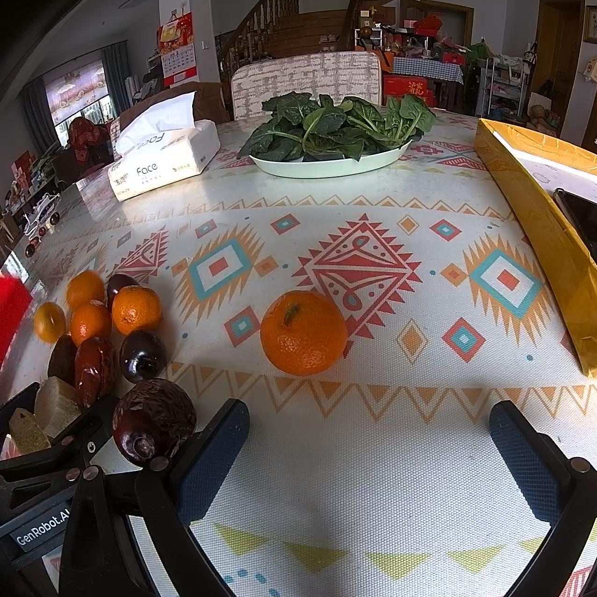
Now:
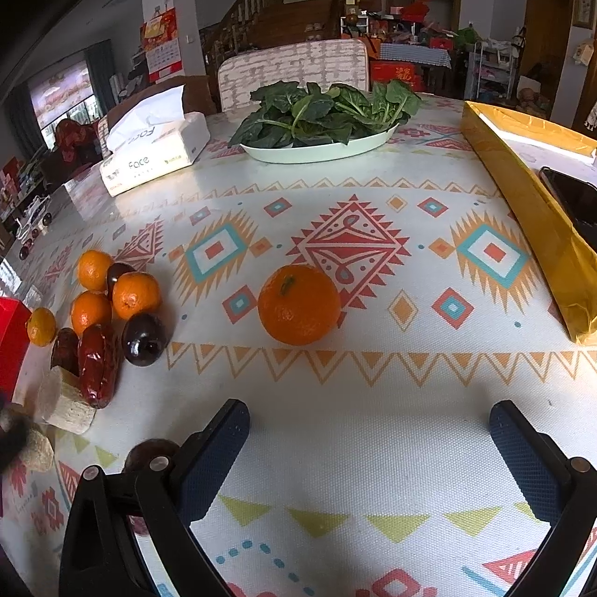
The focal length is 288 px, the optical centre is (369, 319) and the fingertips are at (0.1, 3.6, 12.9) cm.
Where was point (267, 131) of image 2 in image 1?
[277, 143]
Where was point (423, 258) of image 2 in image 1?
[434, 285]
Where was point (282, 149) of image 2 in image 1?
[291, 163]
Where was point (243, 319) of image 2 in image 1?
[245, 343]
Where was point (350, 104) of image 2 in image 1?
[363, 119]
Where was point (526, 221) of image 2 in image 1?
[541, 246]
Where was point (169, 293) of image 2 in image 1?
[170, 310]
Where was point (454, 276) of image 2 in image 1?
[466, 305]
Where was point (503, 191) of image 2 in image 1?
[517, 214]
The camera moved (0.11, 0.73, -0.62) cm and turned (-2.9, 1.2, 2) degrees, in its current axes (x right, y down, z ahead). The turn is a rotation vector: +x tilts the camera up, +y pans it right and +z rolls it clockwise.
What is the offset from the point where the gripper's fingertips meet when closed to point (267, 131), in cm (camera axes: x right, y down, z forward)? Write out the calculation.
Match in image 1: (277, 143)
Lens distortion: too large to triangulate
Depth ≈ 22.2 cm
Right of the camera ≈ -9.9 cm
Down from the camera ≈ -18.3 cm
Offset = (right, down, depth) − fingertips = (-9.9, -18.3, 22.2) − (0.1, 3.6, 12.9) = (-10.0, -21.9, 9.3) cm
Between the fingers? no
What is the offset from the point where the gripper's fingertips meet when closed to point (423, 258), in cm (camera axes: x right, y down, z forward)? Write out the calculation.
Match in image 1: (434, 285)
Lens distortion: too large to triangulate
Depth ≈ 16.2 cm
Right of the camera = (x − centre x) × depth / focal length = (423 − 369) × 16.2 / 288 = 3.0 cm
Down from the camera = (y − centre y) × depth / focal length = (258 − 319) × 16.2 / 288 = -3.4 cm
Offset = (right, down, depth) − fingertips = (3.0, -3.4, 16.2) − (0.1, 3.6, 12.9) = (2.9, -7.0, 3.3) cm
Between the fingers? no
